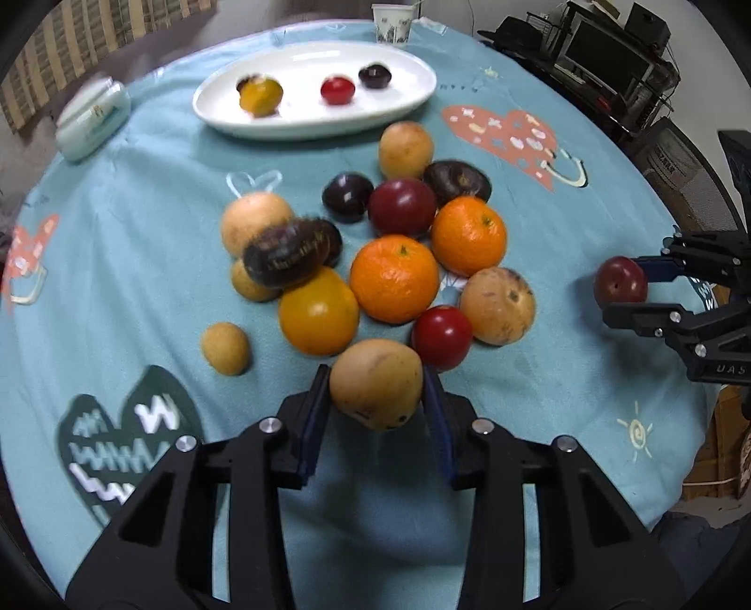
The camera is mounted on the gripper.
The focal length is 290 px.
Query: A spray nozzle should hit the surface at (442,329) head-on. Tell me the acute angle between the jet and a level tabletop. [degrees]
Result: 77
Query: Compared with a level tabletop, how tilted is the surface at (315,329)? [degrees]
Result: 34
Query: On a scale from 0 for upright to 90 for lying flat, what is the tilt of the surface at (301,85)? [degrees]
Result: 89
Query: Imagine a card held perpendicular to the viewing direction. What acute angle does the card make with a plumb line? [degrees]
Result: 66
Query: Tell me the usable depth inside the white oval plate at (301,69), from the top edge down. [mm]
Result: 30
